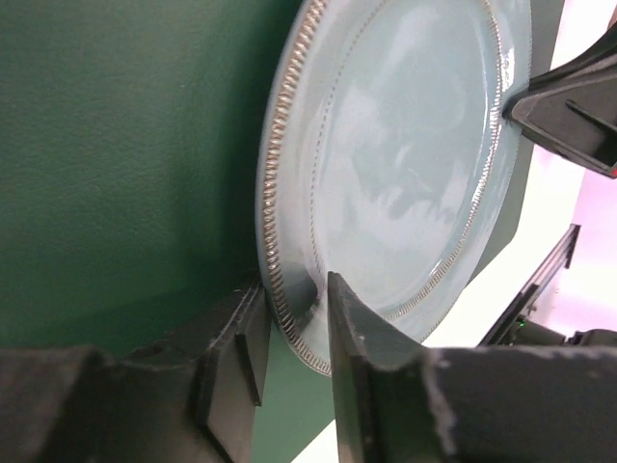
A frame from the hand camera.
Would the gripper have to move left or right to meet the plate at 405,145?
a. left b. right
b
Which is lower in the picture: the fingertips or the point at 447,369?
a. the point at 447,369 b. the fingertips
a
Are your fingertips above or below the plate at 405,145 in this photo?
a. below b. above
a
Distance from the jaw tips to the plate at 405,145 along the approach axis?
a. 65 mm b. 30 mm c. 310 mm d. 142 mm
a
